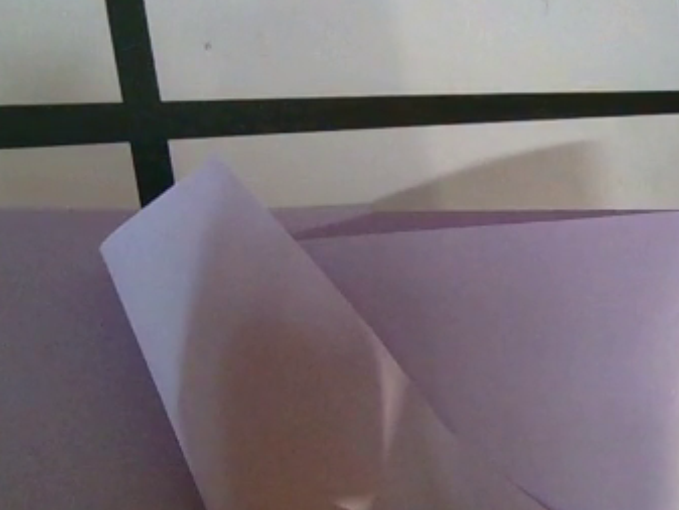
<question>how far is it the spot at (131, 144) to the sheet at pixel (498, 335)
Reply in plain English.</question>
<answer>About 5.0 cm.</answer>
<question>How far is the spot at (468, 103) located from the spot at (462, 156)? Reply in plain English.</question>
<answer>Just about 0.7 cm.</answer>
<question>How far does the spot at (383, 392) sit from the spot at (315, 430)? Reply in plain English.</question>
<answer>0.9 cm or so.</answer>
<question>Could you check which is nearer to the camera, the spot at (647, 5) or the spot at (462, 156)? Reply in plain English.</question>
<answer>The spot at (462, 156), by the look of it.</answer>
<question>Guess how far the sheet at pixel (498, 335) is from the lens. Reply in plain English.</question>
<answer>I'd say 10.2 cm.</answer>
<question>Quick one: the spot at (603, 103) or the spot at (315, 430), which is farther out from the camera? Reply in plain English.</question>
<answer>The spot at (603, 103) is the more distant one.</answer>
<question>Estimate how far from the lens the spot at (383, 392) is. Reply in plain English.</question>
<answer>About 9.1 cm from the camera.</answer>
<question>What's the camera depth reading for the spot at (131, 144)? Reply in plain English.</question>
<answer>About 8.4 cm.</answer>
